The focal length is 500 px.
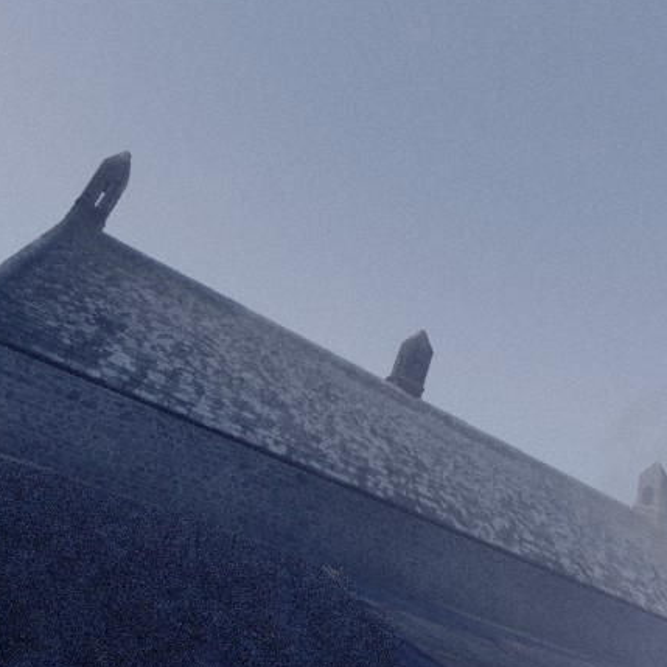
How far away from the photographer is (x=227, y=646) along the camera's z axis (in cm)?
609

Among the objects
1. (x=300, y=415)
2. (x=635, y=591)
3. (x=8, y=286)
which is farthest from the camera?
(x=635, y=591)

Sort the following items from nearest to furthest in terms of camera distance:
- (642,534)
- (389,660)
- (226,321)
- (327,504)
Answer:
(389,660) < (327,504) < (226,321) < (642,534)

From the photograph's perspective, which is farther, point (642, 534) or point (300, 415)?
point (642, 534)

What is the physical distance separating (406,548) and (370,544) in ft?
5.51

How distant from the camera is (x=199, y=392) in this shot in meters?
18.3

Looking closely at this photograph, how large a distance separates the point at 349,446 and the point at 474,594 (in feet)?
26.8

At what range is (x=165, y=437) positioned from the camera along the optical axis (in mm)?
16809

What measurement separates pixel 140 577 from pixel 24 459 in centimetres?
1093

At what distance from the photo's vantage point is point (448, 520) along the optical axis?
2163cm

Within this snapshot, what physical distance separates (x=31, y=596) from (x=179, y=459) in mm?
12635

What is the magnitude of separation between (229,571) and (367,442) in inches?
548

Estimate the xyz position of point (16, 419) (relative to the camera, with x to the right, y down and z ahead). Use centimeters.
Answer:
(-946, 252, 1497)

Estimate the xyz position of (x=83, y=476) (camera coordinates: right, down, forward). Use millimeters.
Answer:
(-7727, 4378, 15615)

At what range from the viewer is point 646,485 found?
38135 mm

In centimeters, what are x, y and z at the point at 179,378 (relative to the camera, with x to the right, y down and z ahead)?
(-562, 161, 1822)

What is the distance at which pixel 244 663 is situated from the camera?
19.8 feet

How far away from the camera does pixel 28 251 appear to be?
18.2 m

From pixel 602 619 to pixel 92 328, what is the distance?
87.1ft

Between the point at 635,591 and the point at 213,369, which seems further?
the point at 635,591

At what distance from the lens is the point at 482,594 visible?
863 inches

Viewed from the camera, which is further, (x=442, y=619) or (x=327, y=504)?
(x=327, y=504)

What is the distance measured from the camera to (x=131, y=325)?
18822 mm
